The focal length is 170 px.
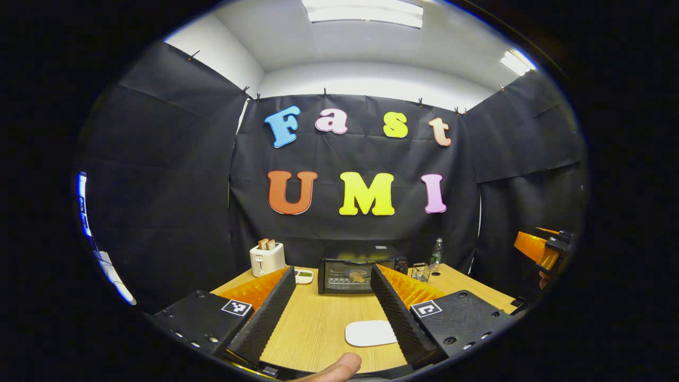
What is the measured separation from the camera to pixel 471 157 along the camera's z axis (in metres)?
0.950

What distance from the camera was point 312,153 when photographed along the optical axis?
40.58 inches

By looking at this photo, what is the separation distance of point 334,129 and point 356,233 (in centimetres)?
76.7

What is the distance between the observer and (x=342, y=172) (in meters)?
1.026

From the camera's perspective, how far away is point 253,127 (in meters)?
0.992

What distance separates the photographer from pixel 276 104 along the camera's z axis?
1048 millimetres

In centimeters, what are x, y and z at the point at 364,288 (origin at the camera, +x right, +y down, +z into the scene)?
(10.1, 40.5, 54.8)

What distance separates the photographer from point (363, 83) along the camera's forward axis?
115.8 cm

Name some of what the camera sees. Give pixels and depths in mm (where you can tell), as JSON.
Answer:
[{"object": "electric oven", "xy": [357, 274], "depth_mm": 558}, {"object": "wooden table", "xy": [319, 329]}]

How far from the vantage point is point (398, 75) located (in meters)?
1.214

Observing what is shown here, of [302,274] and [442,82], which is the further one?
[442,82]

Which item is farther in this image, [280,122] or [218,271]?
[280,122]

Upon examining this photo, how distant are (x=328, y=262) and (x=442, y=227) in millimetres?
816

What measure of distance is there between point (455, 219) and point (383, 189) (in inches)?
22.02

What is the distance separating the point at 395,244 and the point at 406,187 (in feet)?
1.364

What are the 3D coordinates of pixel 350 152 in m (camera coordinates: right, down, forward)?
(0.084, -0.301, 1.040)

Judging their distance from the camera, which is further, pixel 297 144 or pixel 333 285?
pixel 297 144

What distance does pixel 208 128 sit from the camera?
27.35 inches
